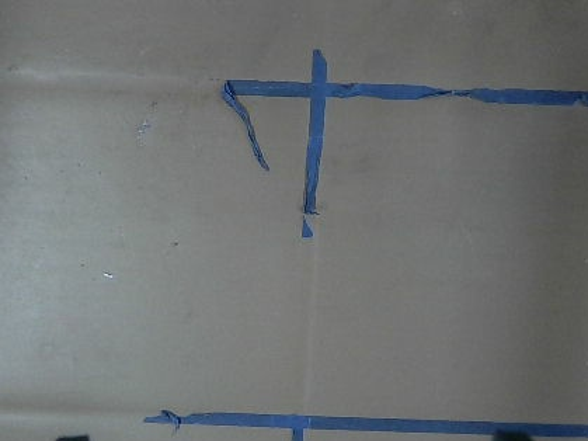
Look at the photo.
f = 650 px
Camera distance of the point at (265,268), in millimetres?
Somewhere near 460 mm.
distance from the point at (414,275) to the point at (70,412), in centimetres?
26.9 cm or so.
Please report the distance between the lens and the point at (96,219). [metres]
It's about 0.445 m away.
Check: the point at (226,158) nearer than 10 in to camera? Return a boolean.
false
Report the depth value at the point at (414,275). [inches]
It's about 18.5 in away.
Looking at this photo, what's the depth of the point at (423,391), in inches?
Roughly 19.1 in.
